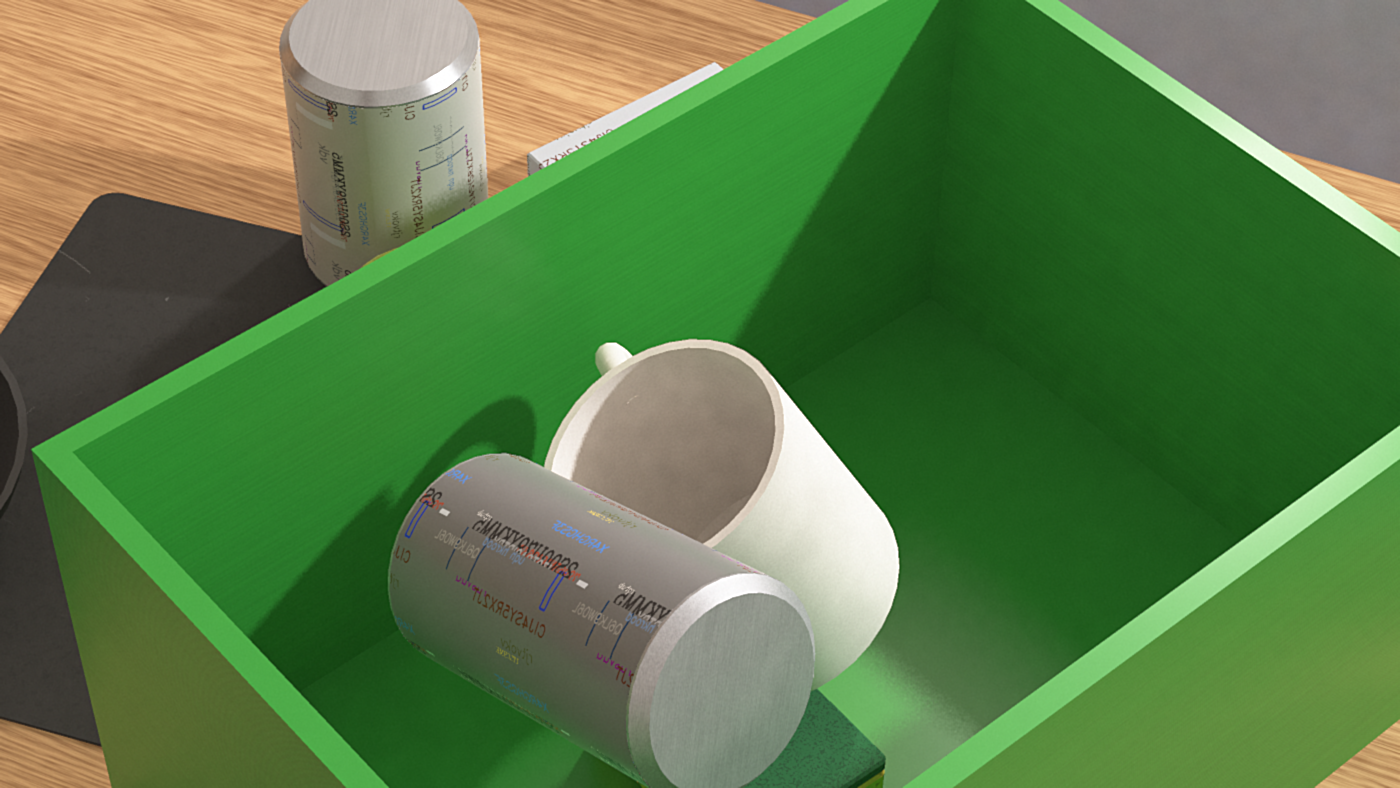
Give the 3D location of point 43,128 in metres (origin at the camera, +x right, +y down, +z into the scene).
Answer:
(-0.273, -0.110, 1.181)

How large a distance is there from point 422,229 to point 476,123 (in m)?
0.046

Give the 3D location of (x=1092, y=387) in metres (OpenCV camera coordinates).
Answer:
(0.146, -0.002, 1.057)

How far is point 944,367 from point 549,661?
35.3 cm

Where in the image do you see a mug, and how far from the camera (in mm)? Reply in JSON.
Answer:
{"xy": [707, 462], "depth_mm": 946}

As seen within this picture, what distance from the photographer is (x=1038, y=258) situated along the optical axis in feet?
3.426

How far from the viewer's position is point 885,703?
3.206ft

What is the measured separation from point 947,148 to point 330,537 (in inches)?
11.07

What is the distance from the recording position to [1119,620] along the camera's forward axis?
100.4cm

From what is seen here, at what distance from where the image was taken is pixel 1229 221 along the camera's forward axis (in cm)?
94.8

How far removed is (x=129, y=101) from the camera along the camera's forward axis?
1193mm

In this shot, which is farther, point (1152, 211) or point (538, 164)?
point (538, 164)

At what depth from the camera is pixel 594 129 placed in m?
1.137

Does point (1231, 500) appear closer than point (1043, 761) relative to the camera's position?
No

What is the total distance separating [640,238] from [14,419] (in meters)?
0.241

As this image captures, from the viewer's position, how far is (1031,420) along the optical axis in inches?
42.10

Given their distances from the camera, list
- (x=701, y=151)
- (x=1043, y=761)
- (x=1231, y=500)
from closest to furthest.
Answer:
1. (x=1043, y=761)
2. (x=701, y=151)
3. (x=1231, y=500)

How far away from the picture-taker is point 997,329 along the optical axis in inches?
42.83
